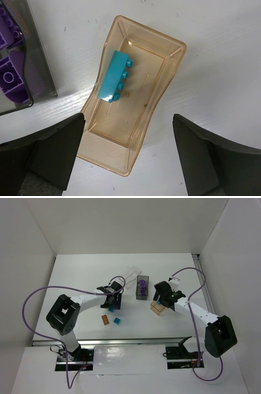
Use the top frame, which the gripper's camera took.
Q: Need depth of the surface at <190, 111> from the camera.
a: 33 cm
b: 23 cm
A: b
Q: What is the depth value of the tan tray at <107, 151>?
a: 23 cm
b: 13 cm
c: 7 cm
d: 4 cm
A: a
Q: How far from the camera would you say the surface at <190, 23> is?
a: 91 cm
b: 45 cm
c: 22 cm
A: c
